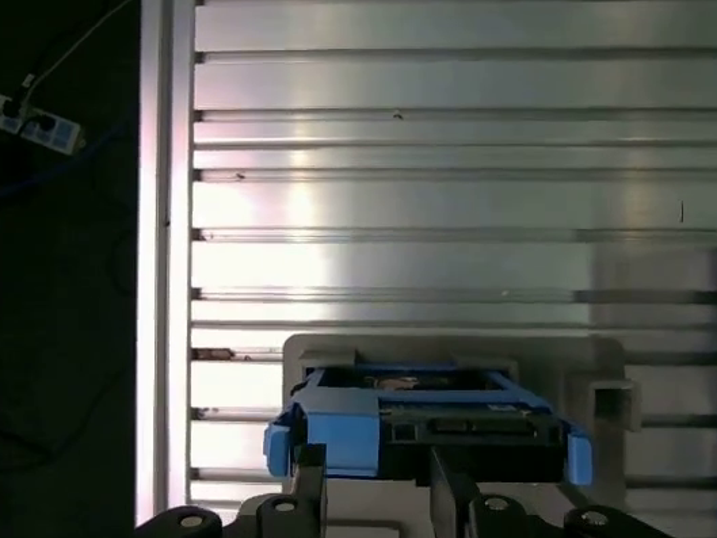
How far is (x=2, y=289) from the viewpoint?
1191mm

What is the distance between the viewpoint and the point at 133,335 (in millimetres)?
1190

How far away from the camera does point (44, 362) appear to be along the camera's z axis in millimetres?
1191

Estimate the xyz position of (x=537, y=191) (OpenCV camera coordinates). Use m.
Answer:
(0.116, -0.050, 0.351)

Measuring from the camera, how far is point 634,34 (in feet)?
1.147

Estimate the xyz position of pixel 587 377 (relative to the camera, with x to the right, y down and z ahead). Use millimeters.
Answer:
(134, 64, 318)

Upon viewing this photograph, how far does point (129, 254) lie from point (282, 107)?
0.958m

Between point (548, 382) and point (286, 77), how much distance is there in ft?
0.862

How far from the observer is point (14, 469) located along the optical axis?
1.195m

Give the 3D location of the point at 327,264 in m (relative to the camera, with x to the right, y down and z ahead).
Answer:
(-0.021, -0.003, 0.356)

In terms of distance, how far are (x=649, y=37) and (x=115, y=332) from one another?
1.154 metres

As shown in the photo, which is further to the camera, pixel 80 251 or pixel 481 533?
pixel 80 251

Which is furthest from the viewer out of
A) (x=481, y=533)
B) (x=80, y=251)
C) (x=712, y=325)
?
(x=80, y=251)

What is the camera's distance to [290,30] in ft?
1.173

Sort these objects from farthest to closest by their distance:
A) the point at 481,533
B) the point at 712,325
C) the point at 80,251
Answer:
1. the point at 80,251
2. the point at 712,325
3. the point at 481,533

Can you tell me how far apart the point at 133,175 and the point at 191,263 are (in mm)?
948

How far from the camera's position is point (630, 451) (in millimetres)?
347

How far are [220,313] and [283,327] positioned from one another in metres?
0.044

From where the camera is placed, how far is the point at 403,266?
1.161ft

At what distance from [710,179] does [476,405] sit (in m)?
0.247

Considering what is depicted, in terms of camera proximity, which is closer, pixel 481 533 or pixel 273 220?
pixel 481 533

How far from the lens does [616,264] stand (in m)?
0.349

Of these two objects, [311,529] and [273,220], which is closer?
[311,529]
